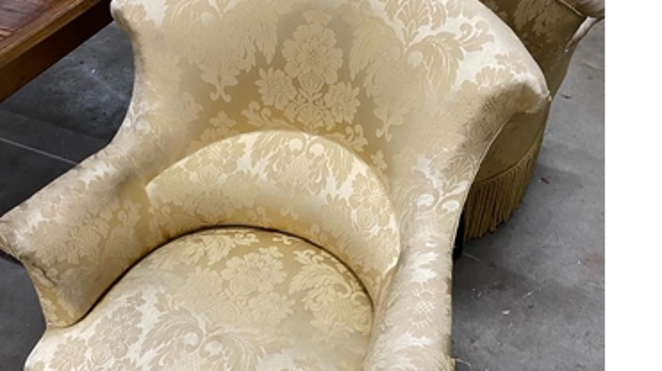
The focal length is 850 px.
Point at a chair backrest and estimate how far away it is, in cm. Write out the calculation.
Position in the image: (318, 95)
Edges: (136, 84), (536, 109)
Size in the image = √((536 - 136)² + (109 - 84)²) = 401 px
Real size ≈ 60.1 cm
Distance from the camera = focal length · real size / size in the image = 850 · 60.1 / 401 = 127.4 cm
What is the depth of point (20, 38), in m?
1.387
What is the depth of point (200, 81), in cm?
132.7
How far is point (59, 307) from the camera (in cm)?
131.6
